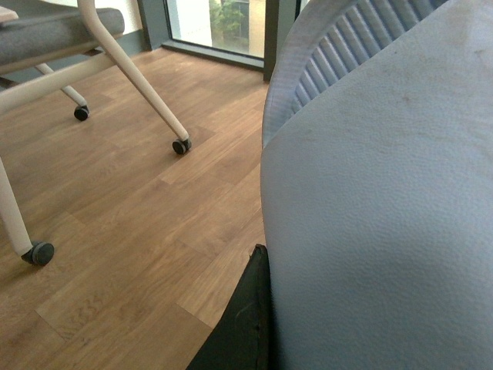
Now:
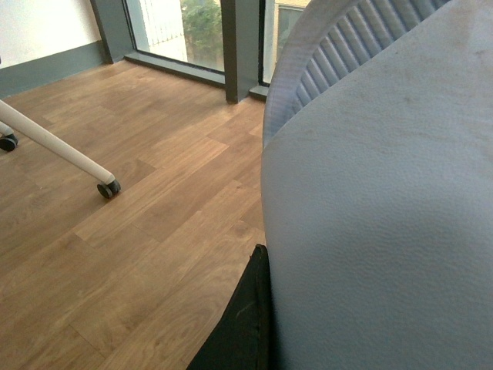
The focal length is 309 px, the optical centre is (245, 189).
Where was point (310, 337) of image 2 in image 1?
on the gripper
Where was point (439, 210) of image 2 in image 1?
moved
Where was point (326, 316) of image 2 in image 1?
on the gripper
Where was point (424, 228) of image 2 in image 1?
moved
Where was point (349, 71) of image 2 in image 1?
on the gripper
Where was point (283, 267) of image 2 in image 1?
on the gripper
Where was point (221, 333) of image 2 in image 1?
on the gripper
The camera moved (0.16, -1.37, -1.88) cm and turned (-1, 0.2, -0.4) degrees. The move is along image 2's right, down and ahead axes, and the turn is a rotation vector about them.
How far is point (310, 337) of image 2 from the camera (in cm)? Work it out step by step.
In image 1: it moves with the camera, so can't triangulate
Depth by eye ≈ 6.3 cm
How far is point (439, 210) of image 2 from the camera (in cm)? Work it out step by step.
In image 1: it moved, so can't triangulate
Depth by eye ≈ 6.1 cm
